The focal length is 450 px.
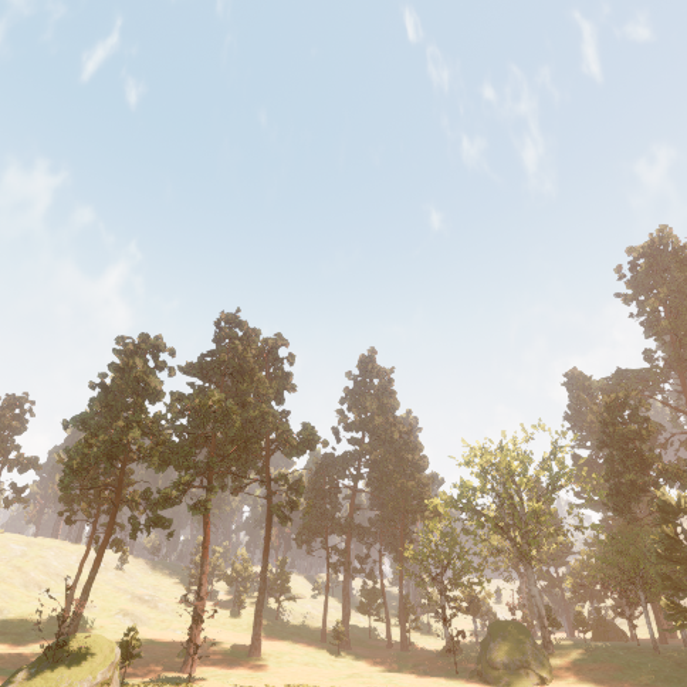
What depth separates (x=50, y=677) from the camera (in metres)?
23.7

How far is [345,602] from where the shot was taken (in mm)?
57181

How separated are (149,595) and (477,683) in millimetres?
49106

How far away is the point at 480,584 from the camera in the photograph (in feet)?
157

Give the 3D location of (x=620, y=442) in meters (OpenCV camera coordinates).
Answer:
(27.33, 10.05, 44.82)

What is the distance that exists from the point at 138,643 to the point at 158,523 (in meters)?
9.82

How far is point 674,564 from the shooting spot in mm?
35926

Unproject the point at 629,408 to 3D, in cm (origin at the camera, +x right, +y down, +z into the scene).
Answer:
(2913, 693, 4663)

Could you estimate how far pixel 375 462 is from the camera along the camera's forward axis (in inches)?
2519

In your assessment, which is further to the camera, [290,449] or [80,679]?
[290,449]

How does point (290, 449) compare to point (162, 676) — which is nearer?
point (162, 676)

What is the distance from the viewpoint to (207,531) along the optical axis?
41.1m

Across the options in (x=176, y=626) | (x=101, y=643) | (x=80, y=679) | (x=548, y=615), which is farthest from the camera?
(x=176, y=626)

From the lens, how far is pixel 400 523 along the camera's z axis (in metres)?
62.1

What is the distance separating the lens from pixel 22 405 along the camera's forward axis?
6409 cm

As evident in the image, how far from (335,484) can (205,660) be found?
30.1 meters

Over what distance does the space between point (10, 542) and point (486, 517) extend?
74.0m

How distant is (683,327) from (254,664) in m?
65.7

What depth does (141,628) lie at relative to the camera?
53327mm

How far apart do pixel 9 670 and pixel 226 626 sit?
29.8m

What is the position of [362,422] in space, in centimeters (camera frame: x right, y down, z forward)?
(277, 1239, 6814)

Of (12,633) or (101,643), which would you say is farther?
(12,633)

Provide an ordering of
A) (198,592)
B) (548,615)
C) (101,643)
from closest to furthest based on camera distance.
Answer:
(101,643) < (198,592) < (548,615)
